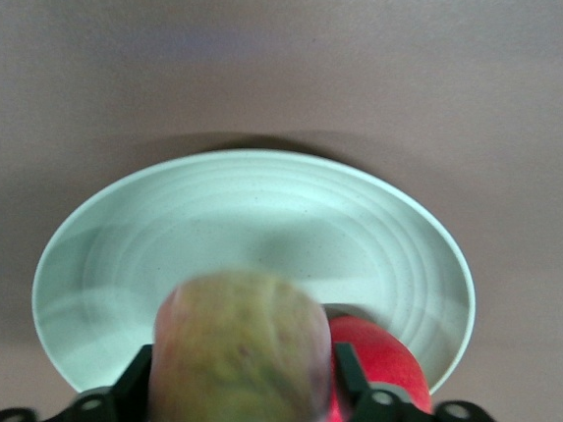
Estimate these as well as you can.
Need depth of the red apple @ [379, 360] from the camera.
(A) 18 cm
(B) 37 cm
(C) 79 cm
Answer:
(A) 18 cm
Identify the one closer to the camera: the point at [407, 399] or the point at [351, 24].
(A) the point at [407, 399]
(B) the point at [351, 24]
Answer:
(A) the point at [407, 399]
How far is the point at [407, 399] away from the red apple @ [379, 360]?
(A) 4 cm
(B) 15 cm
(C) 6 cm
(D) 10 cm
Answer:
(C) 6 cm
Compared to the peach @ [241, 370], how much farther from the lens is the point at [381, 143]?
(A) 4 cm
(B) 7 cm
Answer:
(A) 4 cm
